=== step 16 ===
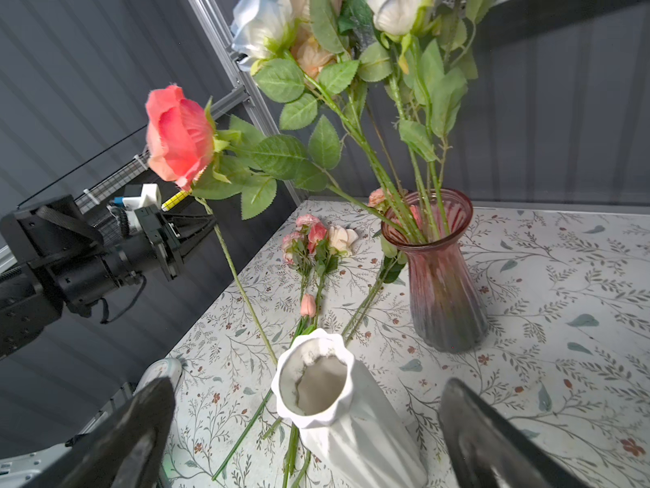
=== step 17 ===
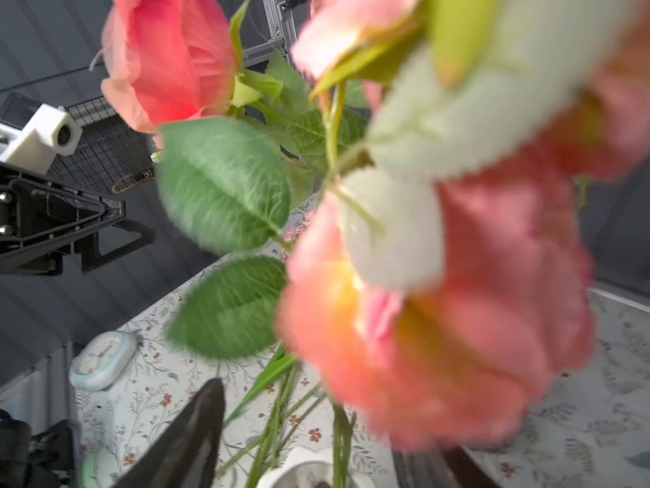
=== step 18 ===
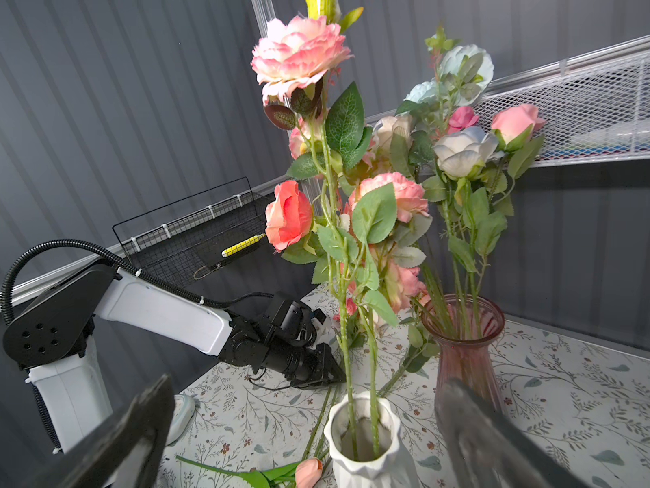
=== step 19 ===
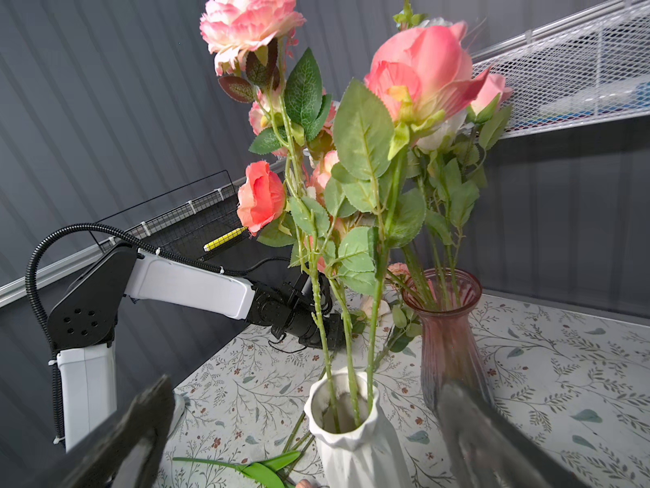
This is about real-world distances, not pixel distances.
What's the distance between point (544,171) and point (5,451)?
About 1.176 meters apart.
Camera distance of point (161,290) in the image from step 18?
0.369 meters or so.
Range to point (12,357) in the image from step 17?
Looks like 0.510 meters.
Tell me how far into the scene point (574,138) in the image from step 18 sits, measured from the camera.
It's 0.420 meters away.
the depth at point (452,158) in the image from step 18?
Looks like 0.349 meters.
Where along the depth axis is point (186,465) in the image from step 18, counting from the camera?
Roughly 0.522 meters from the viewpoint.
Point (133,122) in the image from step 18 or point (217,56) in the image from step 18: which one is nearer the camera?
Looks like point (133,122) in the image from step 18.
